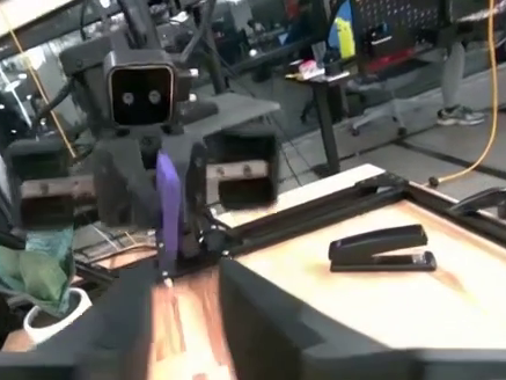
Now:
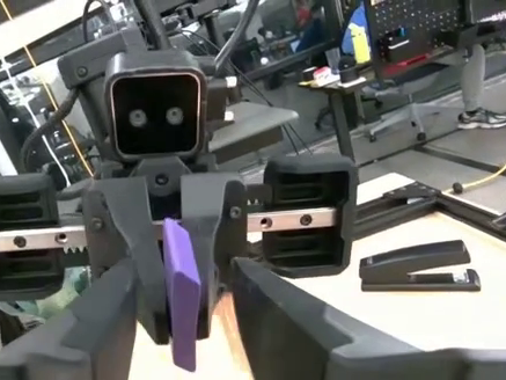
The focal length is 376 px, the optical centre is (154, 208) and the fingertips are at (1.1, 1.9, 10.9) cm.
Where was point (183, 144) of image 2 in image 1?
[161, 117]
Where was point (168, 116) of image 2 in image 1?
[150, 97]
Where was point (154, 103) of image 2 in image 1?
[140, 88]
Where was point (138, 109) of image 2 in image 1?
[128, 92]
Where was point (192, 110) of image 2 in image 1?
[167, 93]
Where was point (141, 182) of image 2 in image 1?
[134, 142]
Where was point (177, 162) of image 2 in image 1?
[158, 130]
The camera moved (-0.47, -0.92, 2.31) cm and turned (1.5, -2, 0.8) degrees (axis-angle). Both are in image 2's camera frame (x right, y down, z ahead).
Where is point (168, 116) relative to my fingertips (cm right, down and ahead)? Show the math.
Match in image 1: (150, 97)
Lens distortion: small
With the camera's turn undone = (150, 97) rotated by (-1.5, 2, -0.8) degrees = (162, 108)
Shift in y = 108 - 116 = -8 px, too small to triangulate
Depth by eye ~ 17.4 cm
Right of the camera = (x - centre x) * depth / focal length = (168 - 154) * 17.4 / 376 = 0.6 cm
Down from the camera = (y - centre y) * depth / focal length = (116 - 208) * 17.4 / 376 = -4.3 cm
From the fingertips = (right, down, depth) - fingertips = (0.6, -4.3, 17.4) - (1.1, 1.9, 10.9) = (-0.5, -6.2, 6.5) cm
Between the fingers? no
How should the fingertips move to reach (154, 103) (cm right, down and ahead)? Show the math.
Match in image 1: (140, 88)
Lens distortion: small
With the camera's turn undone = (140, 88) rotated by (-1.5, 2, -0.8) degrees = (152, 99)
Shift in y = 99 - 103 = -4 px, too small to triangulate
Depth by eye ~ 17.1 cm
Right of the camera = (x - centre x) * depth / focal length = (154 - 154) * 17.1 / 376 = 0.0 cm
Down from the camera = (y - centre y) * depth / focal length = (103 - 208) * 17.1 / 376 = -4.8 cm
From the fingertips = (right, down, depth) - fingertips = (0.0, -4.8, 17.1) - (1.1, 1.9, 10.9) = (-1.1, -6.7, 6.2) cm
Between the fingers? no
